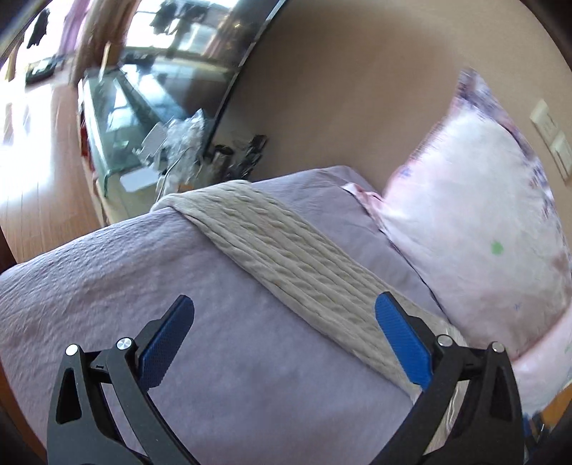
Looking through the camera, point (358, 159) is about 20 in away.
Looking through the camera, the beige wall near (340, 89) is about 18 in away.
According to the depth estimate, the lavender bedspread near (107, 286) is 4 in from the camera.
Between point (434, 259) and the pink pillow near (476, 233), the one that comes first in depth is the pink pillow near (476, 233).
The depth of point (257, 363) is 5 in.
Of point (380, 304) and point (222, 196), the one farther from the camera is point (222, 196).
